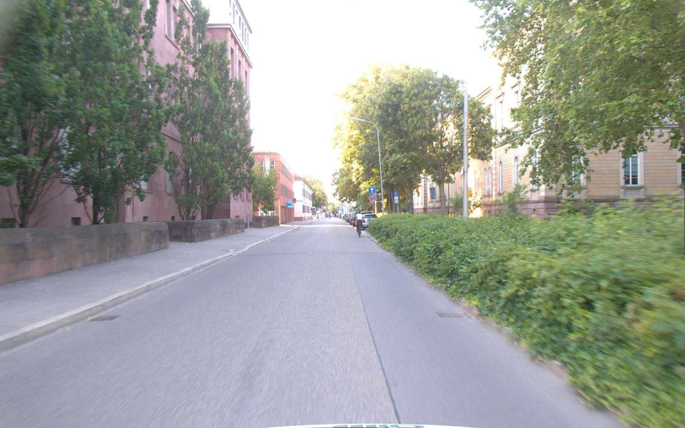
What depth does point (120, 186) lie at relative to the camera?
18971mm

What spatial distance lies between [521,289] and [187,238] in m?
23.0

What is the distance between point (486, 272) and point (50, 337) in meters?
6.50

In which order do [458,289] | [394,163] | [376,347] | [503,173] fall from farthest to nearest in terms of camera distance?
[503,173]
[394,163]
[458,289]
[376,347]

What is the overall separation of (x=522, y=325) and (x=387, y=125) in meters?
24.9

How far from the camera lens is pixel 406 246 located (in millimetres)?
17149

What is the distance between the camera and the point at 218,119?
35.6 m

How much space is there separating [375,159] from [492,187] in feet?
56.1

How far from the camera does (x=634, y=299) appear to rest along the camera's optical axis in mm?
5709

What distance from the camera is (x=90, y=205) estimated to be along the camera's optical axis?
22.8m

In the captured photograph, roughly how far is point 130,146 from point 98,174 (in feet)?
4.70

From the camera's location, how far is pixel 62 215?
67.6 ft

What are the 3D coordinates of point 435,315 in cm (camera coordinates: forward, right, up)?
(907, 137, -158)

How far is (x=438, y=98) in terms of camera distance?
2809cm

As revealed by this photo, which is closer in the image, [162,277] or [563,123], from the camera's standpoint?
[162,277]

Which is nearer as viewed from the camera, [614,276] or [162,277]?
[614,276]

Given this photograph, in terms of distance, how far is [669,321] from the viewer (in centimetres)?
416

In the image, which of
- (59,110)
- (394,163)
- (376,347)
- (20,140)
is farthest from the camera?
(394,163)

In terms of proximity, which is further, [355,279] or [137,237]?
[137,237]

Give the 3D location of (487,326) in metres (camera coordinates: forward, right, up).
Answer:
(8.26, 2.00, -1.58)

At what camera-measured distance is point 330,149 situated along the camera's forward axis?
72.1m

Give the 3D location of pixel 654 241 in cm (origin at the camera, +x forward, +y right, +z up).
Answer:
(648, 344, -33)

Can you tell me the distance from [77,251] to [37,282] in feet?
8.92
